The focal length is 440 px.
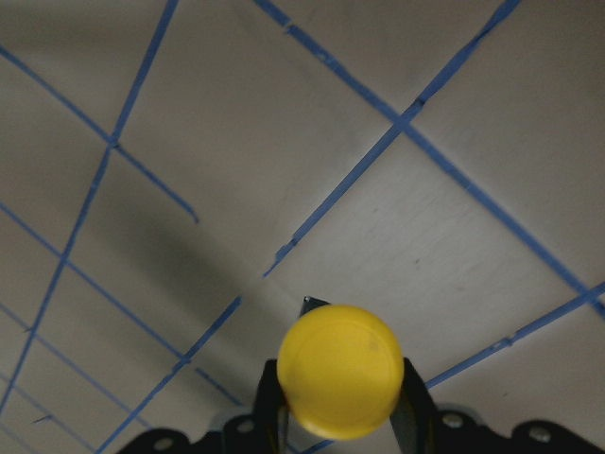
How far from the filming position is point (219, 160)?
0.479 m

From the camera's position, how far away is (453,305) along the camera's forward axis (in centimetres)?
46.8

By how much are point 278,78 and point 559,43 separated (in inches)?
9.18

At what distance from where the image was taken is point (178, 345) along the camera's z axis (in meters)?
0.662

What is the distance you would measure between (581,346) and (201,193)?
437mm

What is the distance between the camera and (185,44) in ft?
1.401

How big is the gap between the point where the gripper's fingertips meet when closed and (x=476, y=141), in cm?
29.1

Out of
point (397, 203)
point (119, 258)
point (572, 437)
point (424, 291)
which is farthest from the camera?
point (119, 258)

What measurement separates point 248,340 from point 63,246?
0.308m

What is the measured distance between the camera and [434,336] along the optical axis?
0.496 meters

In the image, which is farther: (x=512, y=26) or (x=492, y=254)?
(x=492, y=254)

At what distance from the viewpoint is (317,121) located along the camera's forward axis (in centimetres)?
42.0

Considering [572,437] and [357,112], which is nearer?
[572,437]

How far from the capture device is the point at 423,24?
0.351 metres

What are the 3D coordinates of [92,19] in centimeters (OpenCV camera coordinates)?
(-22.3, -21.1, 44.9)

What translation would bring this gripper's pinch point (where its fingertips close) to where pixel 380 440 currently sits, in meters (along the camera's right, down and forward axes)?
(0.090, 0.242, 0.451)

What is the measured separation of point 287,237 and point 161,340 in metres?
0.315

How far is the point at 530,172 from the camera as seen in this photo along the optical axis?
1.240ft

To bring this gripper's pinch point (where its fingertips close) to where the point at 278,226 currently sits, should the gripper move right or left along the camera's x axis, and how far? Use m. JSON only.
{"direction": "left", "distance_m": 0.044}

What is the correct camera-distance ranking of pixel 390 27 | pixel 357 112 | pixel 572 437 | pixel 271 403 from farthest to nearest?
pixel 357 112, pixel 390 27, pixel 271 403, pixel 572 437

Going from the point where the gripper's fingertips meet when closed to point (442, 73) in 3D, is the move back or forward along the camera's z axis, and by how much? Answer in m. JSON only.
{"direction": "forward", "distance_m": 0.204}

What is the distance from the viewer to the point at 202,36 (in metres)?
0.418

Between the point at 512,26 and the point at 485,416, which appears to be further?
the point at 485,416

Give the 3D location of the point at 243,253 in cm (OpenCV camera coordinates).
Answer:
(-7.9, 3.5, 53.1)

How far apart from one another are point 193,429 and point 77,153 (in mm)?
513

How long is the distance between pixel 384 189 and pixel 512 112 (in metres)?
0.131

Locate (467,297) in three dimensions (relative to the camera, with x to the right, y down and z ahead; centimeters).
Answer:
(16.7, 7.7, 45.8)
